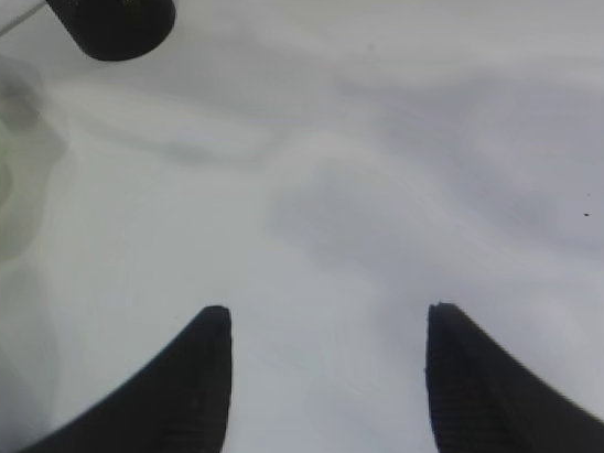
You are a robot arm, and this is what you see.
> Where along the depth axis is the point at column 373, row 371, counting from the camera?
Looks like 11.4 in.
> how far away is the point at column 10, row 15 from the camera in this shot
I'd estimate 17.4 in.
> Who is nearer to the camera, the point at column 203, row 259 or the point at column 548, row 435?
The point at column 548, row 435 sits closer.
